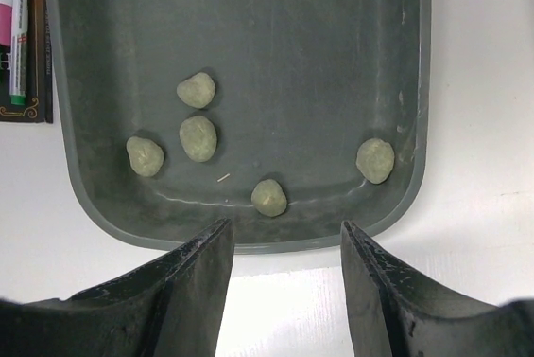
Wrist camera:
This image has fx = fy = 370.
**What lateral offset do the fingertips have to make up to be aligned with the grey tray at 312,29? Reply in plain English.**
0.2 inches to the right, approximately.

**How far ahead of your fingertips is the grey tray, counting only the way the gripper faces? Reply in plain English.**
I'd say 8.5 inches.

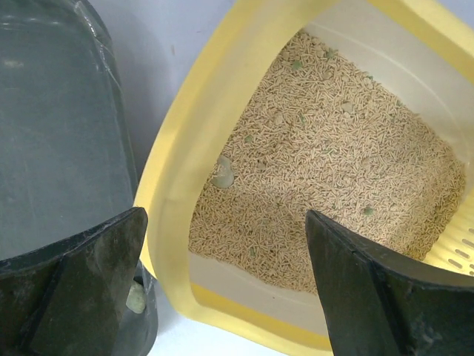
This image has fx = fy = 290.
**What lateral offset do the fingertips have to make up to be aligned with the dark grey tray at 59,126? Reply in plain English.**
6.5 inches to the left, approximately.

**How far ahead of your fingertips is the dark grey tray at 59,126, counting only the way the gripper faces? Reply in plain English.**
I'd say 4.9 inches.

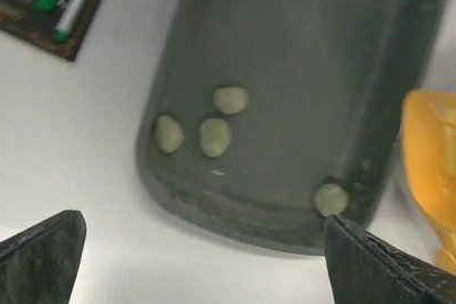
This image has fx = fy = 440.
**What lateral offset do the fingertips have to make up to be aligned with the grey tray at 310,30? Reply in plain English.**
3.7 inches to the right, approximately.

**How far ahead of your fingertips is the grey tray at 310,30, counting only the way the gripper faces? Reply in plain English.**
I'd say 13.1 inches.

